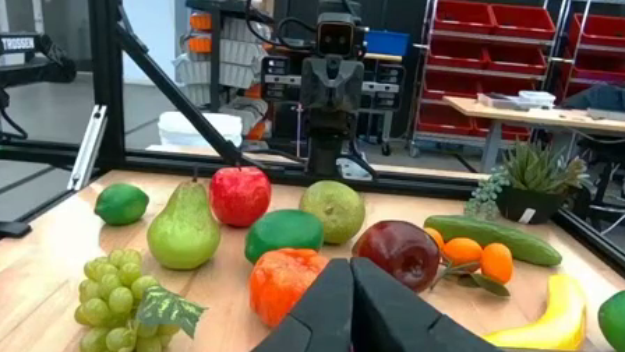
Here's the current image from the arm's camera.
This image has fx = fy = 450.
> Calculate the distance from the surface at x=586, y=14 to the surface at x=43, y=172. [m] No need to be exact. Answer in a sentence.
The distance of the surface at x=586, y=14 from the surface at x=43, y=172 is about 4.7 m.
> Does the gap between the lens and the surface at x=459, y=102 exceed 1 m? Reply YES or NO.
YES.
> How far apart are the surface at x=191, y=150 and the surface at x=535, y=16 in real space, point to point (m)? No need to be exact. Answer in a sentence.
The distance of the surface at x=191, y=150 from the surface at x=535, y=16 is about 4.3 m.
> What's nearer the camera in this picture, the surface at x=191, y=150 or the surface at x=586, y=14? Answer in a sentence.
Between the surface at x=191, y=150 and the surface at x=586, y=14, the one closer to the camera is the surface at x=191, y=150.
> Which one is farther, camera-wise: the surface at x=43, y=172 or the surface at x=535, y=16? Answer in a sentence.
Comparing the surface at x=43, y=172 with the surface at x=535, y=16, the object at greater depth is the surface at x=535, y=16.
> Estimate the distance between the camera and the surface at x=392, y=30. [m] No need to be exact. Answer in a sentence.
The camera sees the surface at x=392, y=30 at a depth of 4.4 m.
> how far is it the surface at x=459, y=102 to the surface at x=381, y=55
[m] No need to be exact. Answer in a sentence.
Measured point to point, the surface at x=459, y=102 and the surface at x=381, y=55 are 1.6 m apart.
